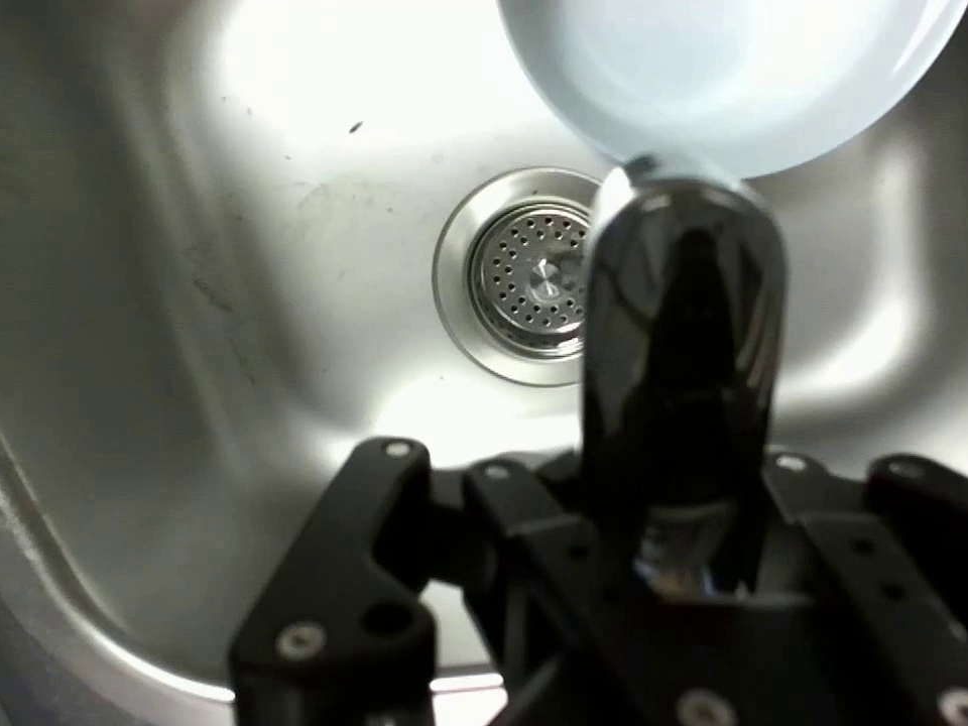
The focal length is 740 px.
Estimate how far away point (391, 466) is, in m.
0.12
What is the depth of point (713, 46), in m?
0.34
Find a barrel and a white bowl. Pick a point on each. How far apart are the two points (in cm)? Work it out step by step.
Barrel: pixel (685, 282), depth ≈ 11.5 cm
White bowl: pixel (740, 91), depth ≈ 33.8 cm
Offset across the image ≈ 13.8 cm
Depth offset = 33.8 − 11.5 = 22.3 cm
Total distance = √(offset across the image² + depth offset²) = √(13.8² + 22.3²) = 26.2 cm
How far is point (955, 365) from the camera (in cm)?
33.9
